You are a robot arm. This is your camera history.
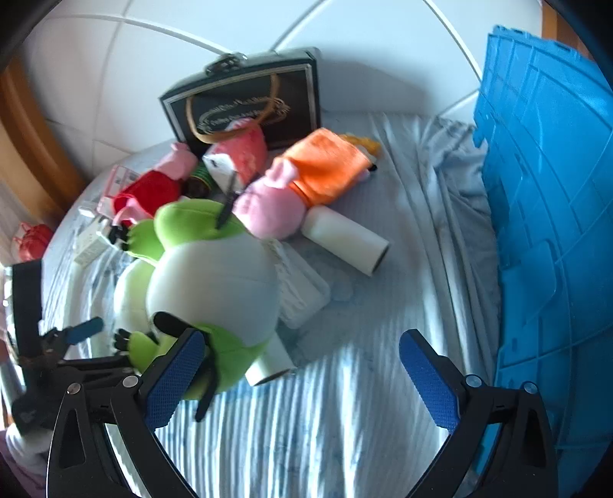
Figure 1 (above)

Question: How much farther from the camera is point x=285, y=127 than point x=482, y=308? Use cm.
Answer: 16.4 centimetres.

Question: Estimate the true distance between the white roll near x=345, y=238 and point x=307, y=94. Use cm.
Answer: 26.5 centimetres.

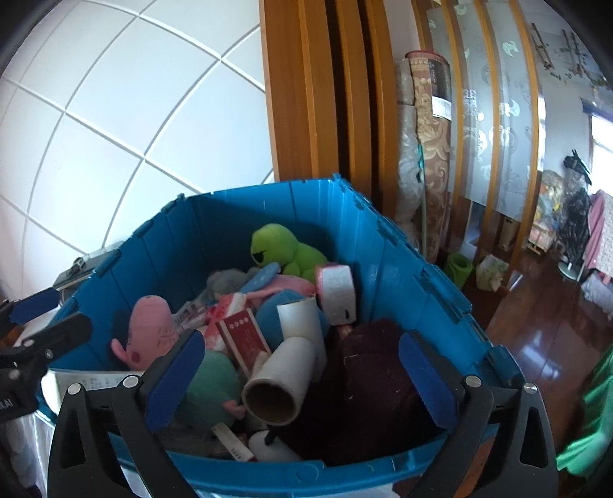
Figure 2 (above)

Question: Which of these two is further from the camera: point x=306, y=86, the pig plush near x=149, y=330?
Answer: Point x=306, y=86.

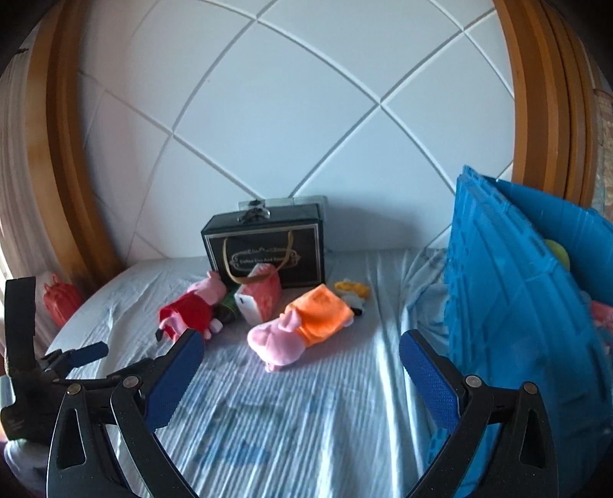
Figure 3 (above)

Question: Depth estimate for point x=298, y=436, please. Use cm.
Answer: 27.8 centimetres.

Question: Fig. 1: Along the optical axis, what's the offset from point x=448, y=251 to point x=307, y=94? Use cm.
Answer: 8.3 centimetres.

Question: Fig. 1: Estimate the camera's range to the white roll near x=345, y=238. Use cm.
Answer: 25.3 centimetres.

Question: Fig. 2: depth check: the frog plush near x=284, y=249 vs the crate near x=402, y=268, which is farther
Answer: The frog plush.

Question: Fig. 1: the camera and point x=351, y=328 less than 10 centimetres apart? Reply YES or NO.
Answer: NO.

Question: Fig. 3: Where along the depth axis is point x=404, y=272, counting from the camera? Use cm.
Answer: 56.6 centimetres.

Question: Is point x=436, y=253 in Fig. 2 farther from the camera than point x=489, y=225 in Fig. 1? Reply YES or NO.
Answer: YES.

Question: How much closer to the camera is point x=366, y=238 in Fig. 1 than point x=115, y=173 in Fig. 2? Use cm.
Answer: 31.2 centimetres.

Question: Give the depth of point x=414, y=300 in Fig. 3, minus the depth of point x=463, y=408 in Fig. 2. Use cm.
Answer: 39.3 centimetres.

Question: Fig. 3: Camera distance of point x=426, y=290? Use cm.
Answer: 49.1 centimetres.

